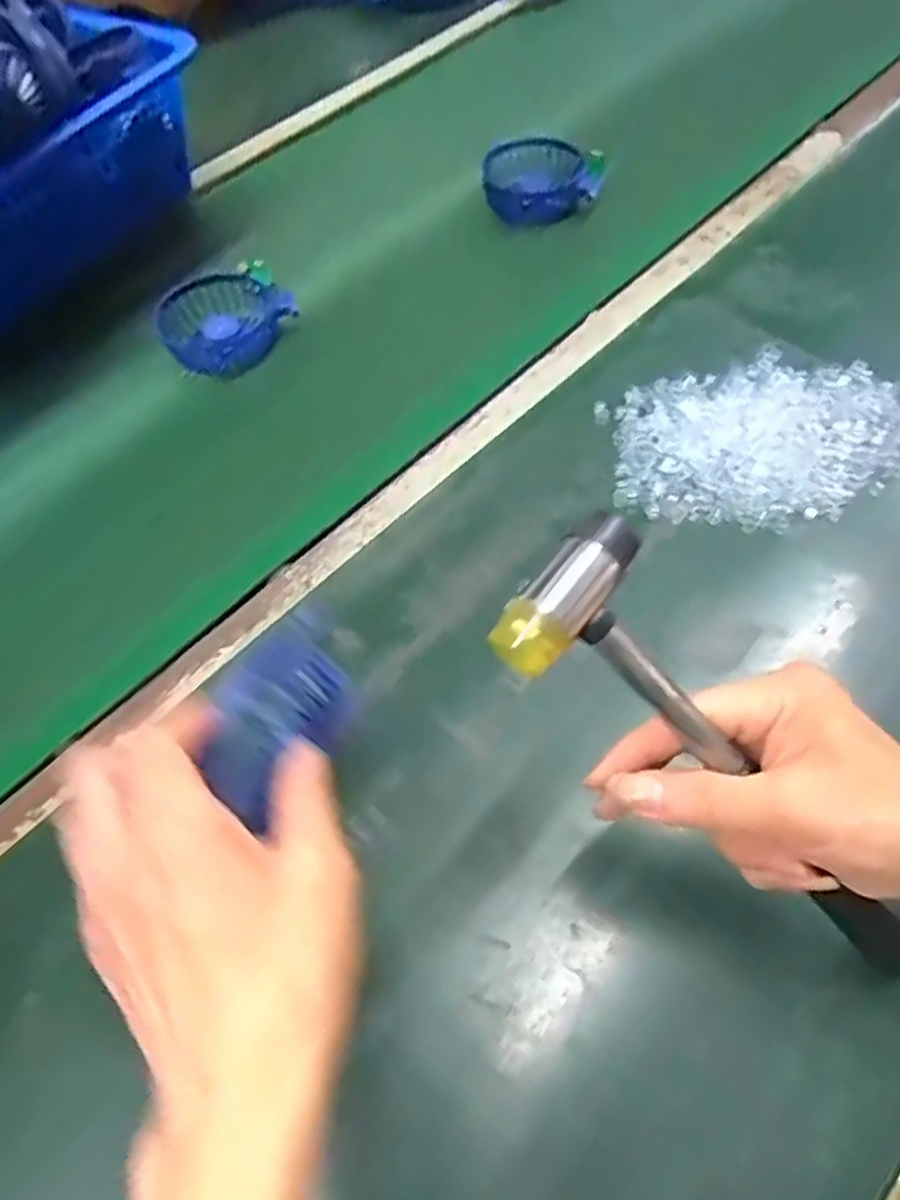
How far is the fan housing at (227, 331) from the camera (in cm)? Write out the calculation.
Endpoints: (155, 314), (299, 314)
Actual size ≈ 11.2 cm
Size in the image = 299 − 155 = 144 px
Focal length ≈ 760 px
Depth = focal length × actual size / size in the image = 760 × 11.2 / 144 = 59.1 cm
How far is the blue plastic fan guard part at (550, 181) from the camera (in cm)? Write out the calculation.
Endpoints: (482, 181), (603, 181)
Actual size ≈ 10.7 cm
Size in the image = 603 − 482 = 121 px
Depth = focal length × actual size / size in the image = 760 × 10.7 / 121 = 67.2 cm
